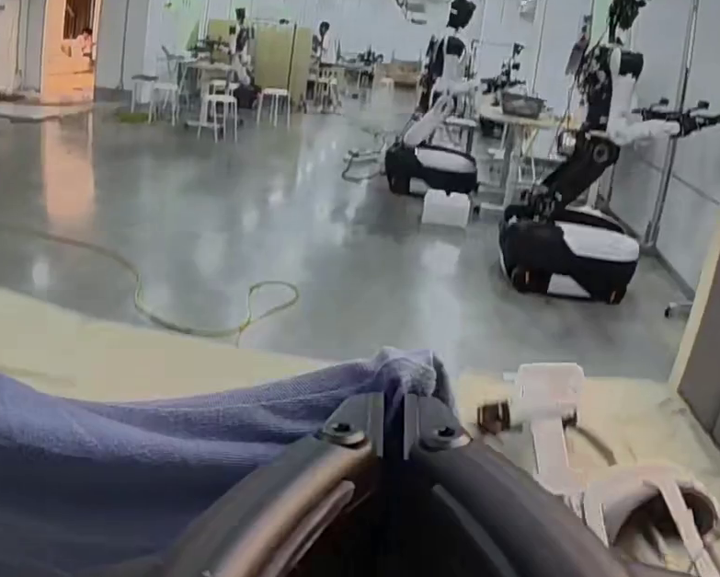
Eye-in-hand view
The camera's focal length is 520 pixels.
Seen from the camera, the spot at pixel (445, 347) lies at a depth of 195.2 cm.
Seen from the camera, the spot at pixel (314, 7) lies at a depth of 637.7 cm.
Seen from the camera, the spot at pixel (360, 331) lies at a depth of 200.6 cm.
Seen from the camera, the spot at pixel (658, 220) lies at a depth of 296.7 cm.
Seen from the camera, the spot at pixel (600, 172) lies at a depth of 227.5 cm.
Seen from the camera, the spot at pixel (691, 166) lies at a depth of 249.0 cm.
